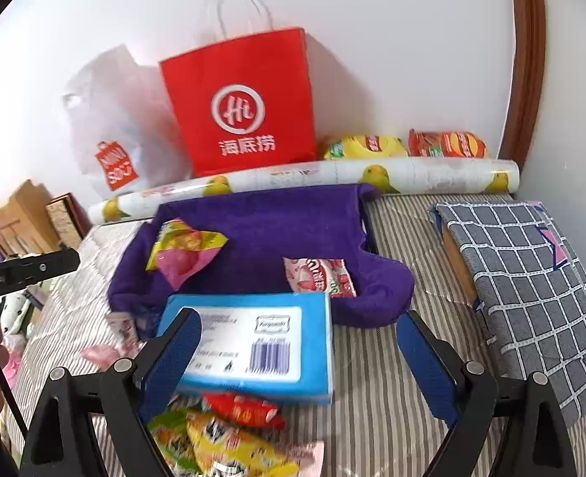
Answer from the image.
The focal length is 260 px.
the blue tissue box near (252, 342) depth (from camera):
0.191 m
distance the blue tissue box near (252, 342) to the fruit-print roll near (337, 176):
0.276 m
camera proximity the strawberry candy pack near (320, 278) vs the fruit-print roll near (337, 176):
the strawberry candy pack
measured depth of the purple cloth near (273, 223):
0.386 m
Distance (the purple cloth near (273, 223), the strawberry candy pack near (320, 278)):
0.139 m
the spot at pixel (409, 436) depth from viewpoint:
0.158 m
